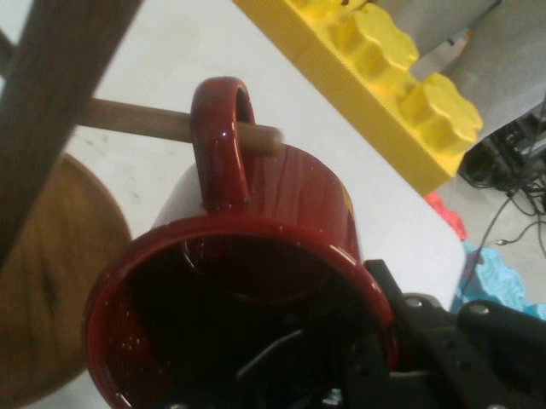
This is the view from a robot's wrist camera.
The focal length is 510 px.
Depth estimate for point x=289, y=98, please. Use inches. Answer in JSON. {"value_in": 18.8}
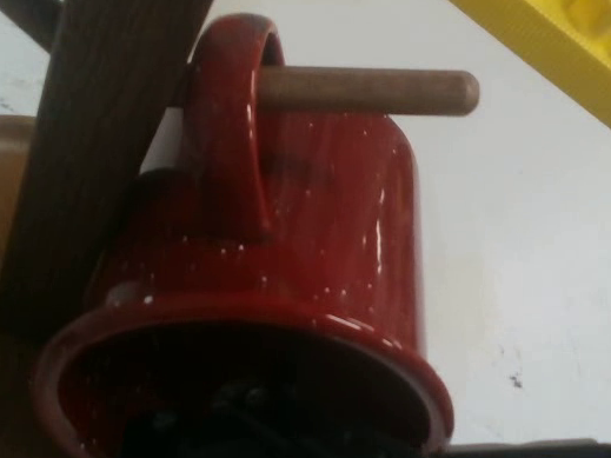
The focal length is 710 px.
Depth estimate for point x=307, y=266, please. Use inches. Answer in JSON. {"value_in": 6.0}
